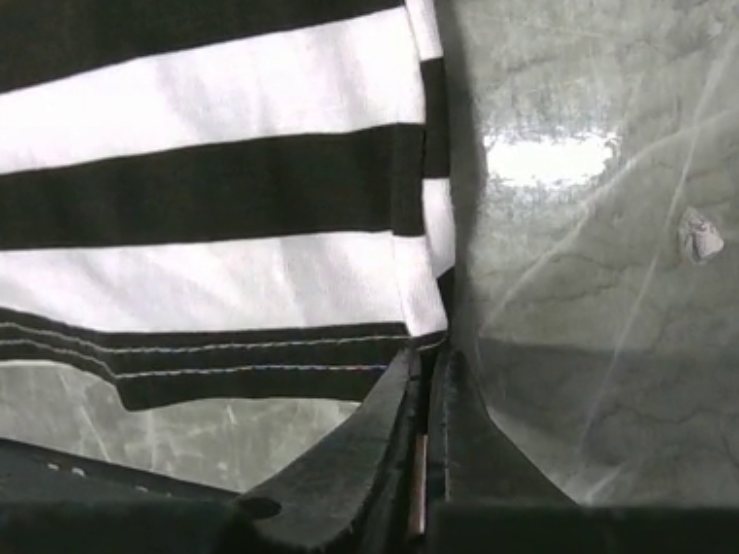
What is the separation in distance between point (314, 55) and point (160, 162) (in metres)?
0.046

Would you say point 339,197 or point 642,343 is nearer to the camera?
point 642,343

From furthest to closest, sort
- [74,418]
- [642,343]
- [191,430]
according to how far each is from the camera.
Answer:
1. [74,418]
2. [191,430]
3. [642,343]

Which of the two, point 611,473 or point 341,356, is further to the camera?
point 341,356

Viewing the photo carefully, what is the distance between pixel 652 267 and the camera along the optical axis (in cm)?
12.2

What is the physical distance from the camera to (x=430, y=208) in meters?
0.136

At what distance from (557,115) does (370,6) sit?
0.121 ft

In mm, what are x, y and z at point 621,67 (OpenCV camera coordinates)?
(39, -32, 113)

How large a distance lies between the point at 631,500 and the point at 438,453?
0.065m

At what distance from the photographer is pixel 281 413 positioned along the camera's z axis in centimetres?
18.2

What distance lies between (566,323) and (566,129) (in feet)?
0.115

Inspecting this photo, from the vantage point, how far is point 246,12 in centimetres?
14.2

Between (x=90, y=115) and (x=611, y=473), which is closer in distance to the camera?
(x=611, y=473)

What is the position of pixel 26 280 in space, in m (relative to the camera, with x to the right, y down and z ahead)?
(-0.085, 0.001, 0.201)

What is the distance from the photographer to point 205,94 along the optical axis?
0.154 meters

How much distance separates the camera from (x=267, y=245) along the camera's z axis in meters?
0.160

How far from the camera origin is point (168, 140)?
16.3 cm

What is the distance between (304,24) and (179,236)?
5.7cm

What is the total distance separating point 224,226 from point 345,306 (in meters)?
0.031

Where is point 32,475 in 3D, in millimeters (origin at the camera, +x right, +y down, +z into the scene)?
(-104, 62, 250)

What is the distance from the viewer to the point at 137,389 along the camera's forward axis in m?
0.195

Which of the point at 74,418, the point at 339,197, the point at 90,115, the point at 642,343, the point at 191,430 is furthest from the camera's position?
the point at 74,418

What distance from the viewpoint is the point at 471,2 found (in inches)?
4.81
